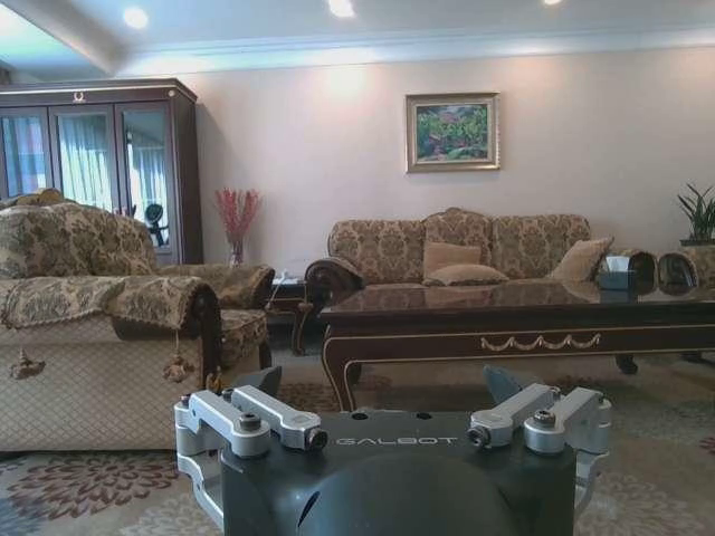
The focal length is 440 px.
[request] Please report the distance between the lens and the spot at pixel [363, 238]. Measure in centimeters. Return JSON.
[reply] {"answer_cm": 354}
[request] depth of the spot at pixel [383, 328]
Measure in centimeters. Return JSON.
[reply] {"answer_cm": 170}
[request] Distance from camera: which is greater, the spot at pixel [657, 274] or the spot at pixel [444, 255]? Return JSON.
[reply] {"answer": "spot at pixel [444, 255]"}
